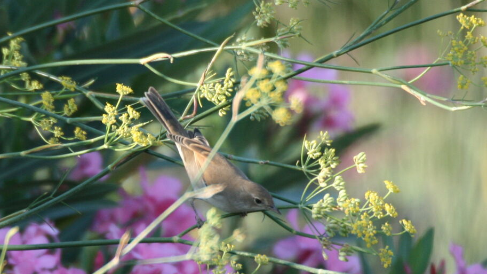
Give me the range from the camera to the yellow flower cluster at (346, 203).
51.6 cm.
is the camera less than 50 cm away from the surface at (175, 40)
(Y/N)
N.
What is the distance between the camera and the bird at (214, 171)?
74.6 cm.
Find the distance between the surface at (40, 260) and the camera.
62.3 cm.
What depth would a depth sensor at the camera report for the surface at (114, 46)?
77.0 cm.
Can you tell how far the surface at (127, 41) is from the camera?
76.8 cm.
